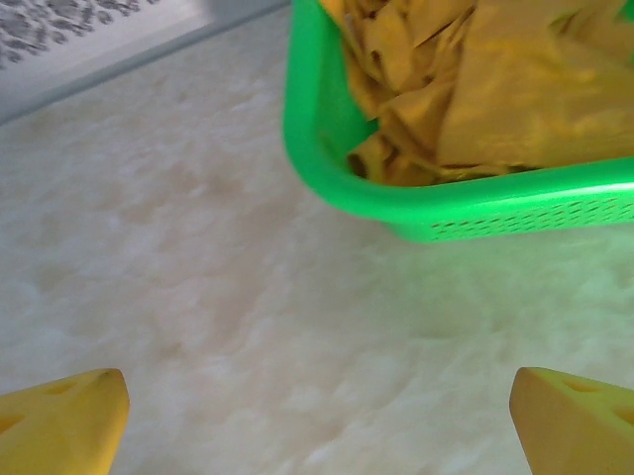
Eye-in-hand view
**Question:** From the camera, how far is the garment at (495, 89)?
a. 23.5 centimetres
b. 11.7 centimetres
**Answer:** a

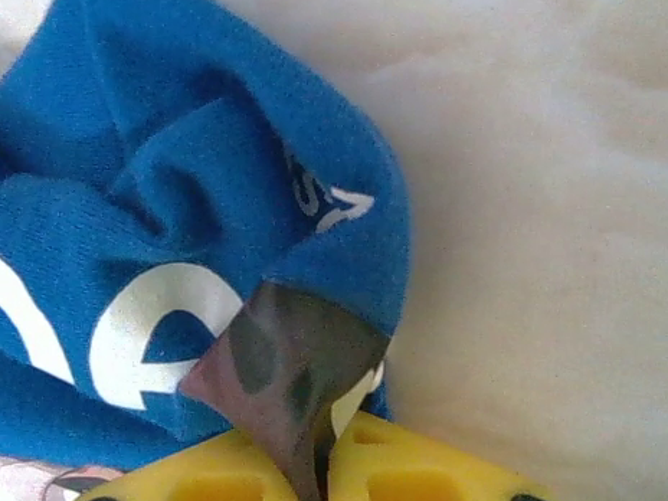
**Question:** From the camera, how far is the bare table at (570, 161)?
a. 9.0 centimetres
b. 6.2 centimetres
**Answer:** b

